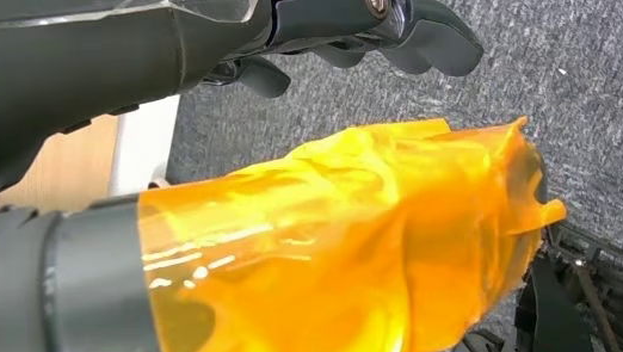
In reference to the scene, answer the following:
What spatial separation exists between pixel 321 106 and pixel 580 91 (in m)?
0.26

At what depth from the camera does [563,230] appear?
38.6 centimetres

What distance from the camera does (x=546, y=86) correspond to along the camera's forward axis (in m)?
0.39

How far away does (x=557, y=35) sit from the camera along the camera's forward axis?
38.4 cm

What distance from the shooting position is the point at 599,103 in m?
0.37

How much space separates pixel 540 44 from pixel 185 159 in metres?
0.51

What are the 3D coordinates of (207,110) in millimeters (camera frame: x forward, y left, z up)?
(698, 138, 87)

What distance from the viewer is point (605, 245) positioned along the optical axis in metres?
0.36

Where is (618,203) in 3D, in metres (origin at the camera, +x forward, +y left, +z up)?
(0.361, -0.225, -0.020)

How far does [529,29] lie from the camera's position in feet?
1.31

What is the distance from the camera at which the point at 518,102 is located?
1.345 ft

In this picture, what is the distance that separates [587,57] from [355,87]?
0.22 meters

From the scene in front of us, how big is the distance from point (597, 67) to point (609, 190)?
0.09m

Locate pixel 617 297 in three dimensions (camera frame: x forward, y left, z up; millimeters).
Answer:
(353, -221, -88)

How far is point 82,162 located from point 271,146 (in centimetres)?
25.6

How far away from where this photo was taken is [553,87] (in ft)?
1.28

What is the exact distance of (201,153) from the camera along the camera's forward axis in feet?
2.36

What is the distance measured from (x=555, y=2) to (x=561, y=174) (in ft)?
0.43
